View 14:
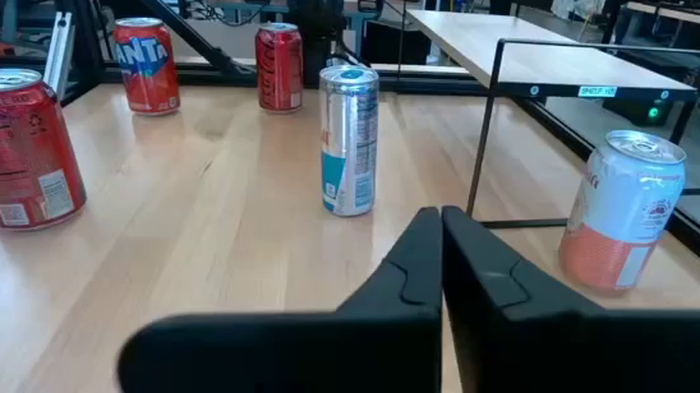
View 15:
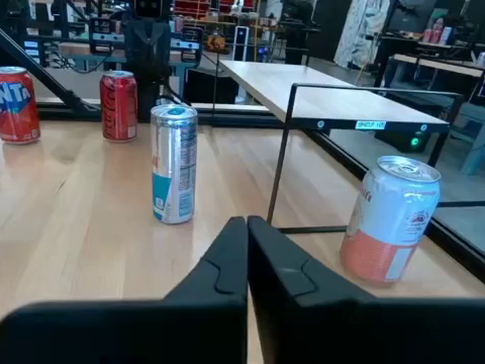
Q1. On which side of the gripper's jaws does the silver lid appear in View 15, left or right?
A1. right

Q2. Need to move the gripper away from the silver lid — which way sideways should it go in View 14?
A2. left

